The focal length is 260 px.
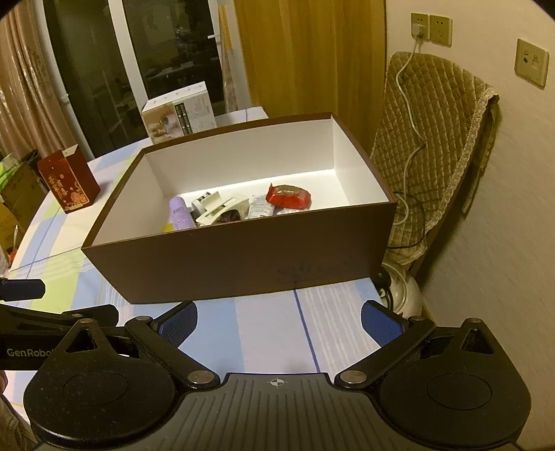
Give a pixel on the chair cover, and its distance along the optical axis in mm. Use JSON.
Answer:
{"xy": [433, 146], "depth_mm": 588}

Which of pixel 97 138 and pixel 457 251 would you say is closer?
pixel 457 251

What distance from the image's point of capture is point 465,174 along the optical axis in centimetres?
55.9

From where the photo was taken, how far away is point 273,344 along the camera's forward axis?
0.897 ft

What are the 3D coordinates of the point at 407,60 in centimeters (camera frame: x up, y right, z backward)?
(54.8, 39.8, -57.4)

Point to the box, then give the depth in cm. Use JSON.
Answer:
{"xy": [243, 257], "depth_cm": 26.7}

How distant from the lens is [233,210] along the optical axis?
0.363m

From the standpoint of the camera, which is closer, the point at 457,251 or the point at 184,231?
the point at 184,231

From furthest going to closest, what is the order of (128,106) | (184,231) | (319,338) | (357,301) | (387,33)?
(128,106) → (387,33) → (357,301) → (319,338) → (184,231)

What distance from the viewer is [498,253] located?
521 millimetres

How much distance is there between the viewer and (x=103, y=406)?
39 mm

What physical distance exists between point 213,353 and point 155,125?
59.0 cm

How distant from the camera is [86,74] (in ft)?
4.090

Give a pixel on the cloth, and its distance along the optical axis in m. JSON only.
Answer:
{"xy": [263, 333], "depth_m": 0.285}

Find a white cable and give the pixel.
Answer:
[407, 103]

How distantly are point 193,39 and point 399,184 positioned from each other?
63.98 inches

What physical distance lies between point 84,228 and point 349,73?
934 millimetres

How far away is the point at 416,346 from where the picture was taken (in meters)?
0.070

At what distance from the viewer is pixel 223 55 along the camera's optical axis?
123.3cm

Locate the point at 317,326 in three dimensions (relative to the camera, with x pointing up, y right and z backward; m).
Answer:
(-0.097, 0.047, -0.281)

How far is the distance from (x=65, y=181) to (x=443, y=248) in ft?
3.778
